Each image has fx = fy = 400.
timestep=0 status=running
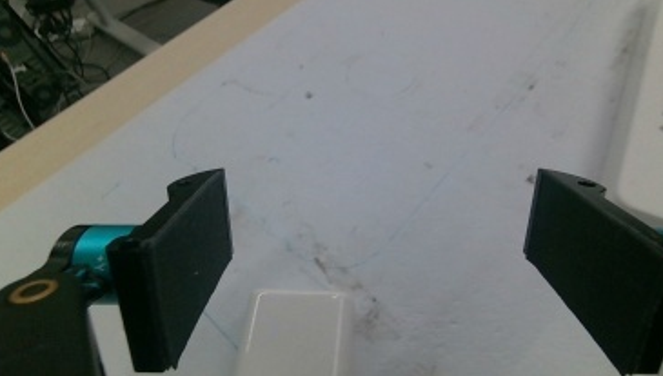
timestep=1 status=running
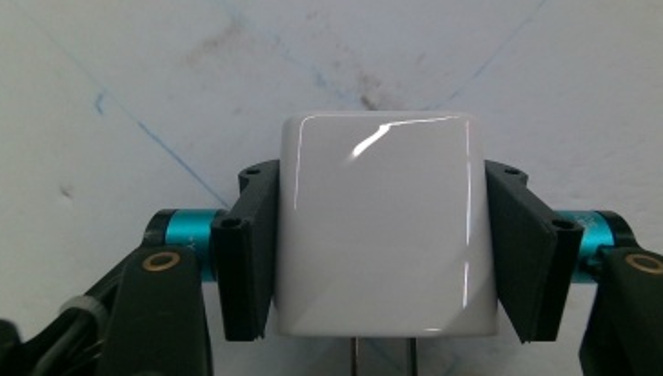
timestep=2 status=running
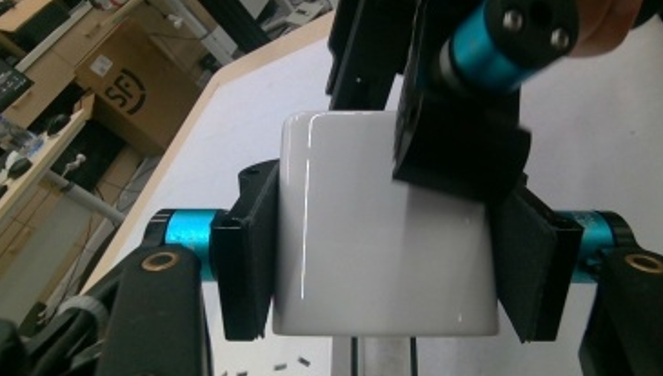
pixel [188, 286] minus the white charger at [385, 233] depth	-2.4 cm.
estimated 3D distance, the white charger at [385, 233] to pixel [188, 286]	4.3 cm.
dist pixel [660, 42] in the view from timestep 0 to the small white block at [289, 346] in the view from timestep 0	26.7 cm.
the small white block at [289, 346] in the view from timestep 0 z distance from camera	18.4 cm.
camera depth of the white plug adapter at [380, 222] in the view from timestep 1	8.8 cm.
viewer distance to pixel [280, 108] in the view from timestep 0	27.8 cm.
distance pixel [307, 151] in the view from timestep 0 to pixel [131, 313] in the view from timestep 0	18.7 cm.
